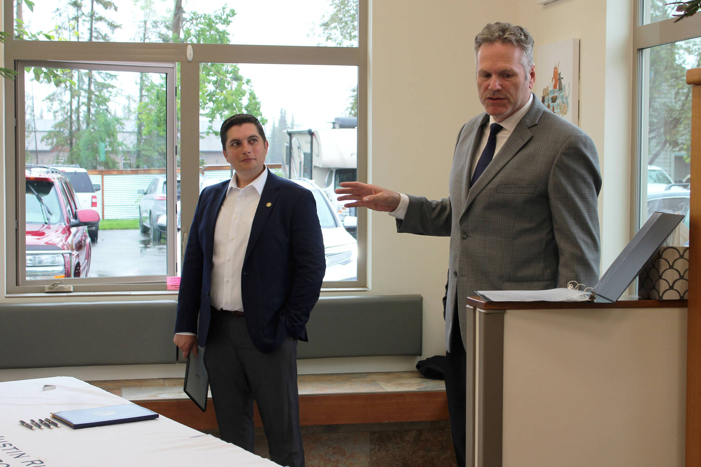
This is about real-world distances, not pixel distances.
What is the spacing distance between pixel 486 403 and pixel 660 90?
8.08ft

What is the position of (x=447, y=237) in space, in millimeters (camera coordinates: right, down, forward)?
(636, 29, 3885)

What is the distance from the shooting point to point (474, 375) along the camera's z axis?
1259 millimetres

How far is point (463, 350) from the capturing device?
1.70 meters

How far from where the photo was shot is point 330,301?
3631 mm

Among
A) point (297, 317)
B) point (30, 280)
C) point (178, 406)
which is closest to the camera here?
point (297, 317)

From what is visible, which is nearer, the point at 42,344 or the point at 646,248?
the point at 646,248

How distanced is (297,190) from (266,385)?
2.60ft

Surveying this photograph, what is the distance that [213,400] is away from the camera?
2.47 metres

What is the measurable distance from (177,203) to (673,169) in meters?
2.83

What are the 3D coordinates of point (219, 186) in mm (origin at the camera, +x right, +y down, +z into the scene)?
(-566, -204, 2562)

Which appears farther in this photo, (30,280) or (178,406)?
(30,280)

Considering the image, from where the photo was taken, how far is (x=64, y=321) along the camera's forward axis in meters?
3.39

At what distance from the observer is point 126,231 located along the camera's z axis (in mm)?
3785

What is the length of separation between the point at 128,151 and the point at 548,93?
8.48 ft

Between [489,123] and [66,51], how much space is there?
288 cm

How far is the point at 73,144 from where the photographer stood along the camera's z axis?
3.68 m

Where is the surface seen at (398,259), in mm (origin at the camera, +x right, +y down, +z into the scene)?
(306, 166, 3785)

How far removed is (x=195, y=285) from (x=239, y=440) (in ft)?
2.19

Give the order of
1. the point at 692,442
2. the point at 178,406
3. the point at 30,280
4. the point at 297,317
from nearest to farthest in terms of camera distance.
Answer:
the point at 692,442 → the point at 297,317 → the point at 178,406 → the point at 30,280

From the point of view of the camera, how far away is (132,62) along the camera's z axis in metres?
3.67

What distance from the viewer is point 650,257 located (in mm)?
1267
